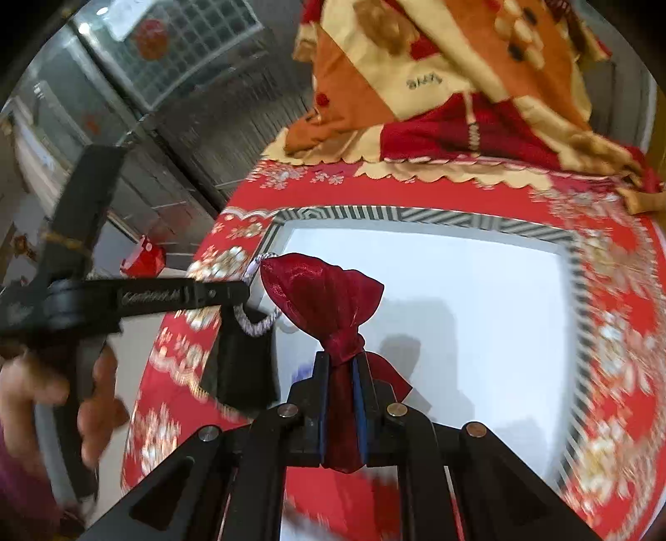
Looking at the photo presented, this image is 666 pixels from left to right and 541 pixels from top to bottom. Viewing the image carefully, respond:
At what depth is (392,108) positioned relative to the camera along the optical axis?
1.071 feet

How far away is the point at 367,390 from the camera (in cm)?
9.1

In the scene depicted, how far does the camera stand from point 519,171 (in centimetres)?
24.9

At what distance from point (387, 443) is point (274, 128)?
33.36 inches

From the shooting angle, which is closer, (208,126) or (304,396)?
(304,396)

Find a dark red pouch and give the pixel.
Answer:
(323, 289)

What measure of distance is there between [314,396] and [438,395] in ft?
0.443

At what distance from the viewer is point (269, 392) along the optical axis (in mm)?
215

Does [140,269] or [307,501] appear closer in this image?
[307,501]

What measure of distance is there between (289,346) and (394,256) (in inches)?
5.45

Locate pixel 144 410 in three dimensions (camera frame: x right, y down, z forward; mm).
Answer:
(-283, 171, 273)

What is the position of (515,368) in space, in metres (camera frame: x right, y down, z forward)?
(0.147, 0.060, 0.166)

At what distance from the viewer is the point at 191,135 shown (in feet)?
2.414

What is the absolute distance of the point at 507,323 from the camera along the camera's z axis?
18.5cm

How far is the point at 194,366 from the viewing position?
11.08 inches

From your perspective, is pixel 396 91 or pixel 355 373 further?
pixel 396 91

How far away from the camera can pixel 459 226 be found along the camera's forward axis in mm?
224
